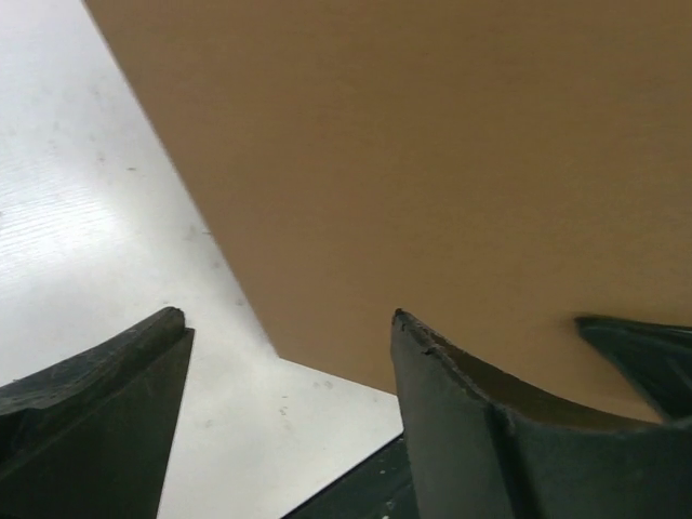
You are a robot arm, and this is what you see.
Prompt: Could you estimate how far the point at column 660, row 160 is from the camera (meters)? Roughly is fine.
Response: 0.17 m

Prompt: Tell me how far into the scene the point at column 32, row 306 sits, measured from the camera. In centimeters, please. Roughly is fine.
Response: 38 cm

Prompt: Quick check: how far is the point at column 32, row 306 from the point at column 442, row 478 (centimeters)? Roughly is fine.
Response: 41 cm

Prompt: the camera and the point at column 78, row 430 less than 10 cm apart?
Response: Yep

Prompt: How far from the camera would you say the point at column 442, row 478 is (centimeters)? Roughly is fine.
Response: 9 cm

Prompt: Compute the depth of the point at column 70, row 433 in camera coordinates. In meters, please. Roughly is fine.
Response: 0.07 m

